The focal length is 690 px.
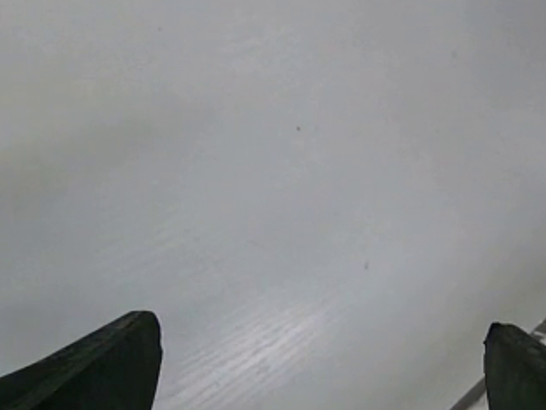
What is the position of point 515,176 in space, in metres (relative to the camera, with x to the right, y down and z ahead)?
(0.165, -0.020, 0.452)

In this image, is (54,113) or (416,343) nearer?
(54,113)

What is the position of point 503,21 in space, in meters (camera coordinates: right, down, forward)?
(0.155, -0.123, 0.454)

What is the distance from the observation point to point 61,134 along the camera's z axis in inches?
11.23

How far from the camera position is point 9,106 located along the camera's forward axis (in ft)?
0.903

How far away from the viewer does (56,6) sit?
28.8cm

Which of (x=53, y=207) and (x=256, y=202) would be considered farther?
(x=256, y=202)

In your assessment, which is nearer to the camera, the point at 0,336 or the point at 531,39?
the point at 0,336

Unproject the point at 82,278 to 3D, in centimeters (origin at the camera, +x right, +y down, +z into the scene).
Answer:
(-7.6, 3.0, 28.5)

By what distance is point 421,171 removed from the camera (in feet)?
1.314

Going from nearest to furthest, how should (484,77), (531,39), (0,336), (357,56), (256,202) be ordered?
(0,336), (256,202), (357,56), (484,77), (531,39)

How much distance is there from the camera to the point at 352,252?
36.7cm

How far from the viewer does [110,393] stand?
12.1 cm

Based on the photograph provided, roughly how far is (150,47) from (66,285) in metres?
0.109

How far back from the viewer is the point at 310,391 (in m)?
0.345

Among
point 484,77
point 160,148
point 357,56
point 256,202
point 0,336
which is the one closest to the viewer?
point 0,336

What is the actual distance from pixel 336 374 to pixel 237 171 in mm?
119

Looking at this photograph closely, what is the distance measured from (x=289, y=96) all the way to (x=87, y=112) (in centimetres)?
10.3

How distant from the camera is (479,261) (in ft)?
1.397

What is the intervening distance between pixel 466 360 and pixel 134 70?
0.856 ft

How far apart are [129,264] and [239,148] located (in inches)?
3.03

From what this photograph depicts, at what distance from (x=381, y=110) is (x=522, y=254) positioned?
154 millimetres

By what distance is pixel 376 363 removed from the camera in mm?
371
